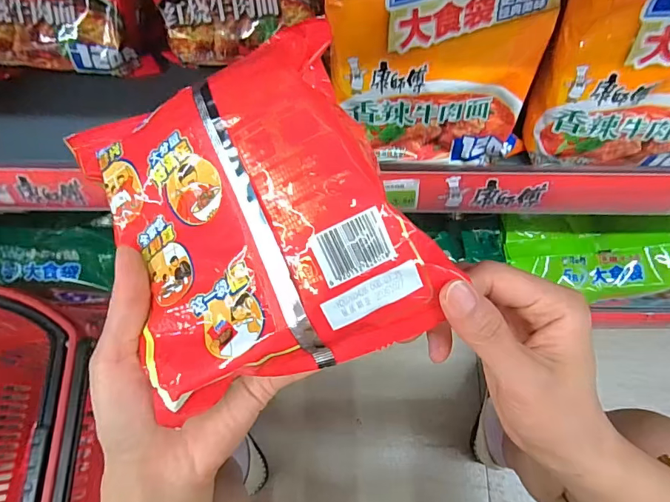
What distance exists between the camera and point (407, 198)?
15.11 inches

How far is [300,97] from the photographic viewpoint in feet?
0.653

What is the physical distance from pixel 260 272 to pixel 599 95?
26.6cm

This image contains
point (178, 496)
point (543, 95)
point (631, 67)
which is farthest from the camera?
point (543, 95)

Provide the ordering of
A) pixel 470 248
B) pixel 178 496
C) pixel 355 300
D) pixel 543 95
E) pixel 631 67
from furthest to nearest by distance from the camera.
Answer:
pixel 470 248, pixel 543 95, pixel 631 67, pixel 178 496, pixel 355 300

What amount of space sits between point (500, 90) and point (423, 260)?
179mm

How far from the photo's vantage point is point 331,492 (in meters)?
0.706

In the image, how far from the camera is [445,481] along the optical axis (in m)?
0.697

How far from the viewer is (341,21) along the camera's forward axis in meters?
0.278

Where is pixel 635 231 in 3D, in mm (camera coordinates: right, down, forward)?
(362, -23, 502)

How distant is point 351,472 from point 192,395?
0.603 meters

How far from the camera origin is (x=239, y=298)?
7.82 inches

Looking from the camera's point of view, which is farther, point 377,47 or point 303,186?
point 377,47

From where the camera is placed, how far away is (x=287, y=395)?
0.746m

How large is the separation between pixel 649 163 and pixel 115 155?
1.240ft

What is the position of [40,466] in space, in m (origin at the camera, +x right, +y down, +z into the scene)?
(-0.287, 0.211, 0.418)

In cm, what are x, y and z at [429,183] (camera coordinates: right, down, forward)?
(8.2, -5.8, 36.9)

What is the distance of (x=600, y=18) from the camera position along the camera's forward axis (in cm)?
26.4

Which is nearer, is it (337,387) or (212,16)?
(212,16)

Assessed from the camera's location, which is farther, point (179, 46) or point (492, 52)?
point (179, 46)

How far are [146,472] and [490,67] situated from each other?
0.321 metres

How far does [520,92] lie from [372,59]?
107mm

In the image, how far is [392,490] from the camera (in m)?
0.698
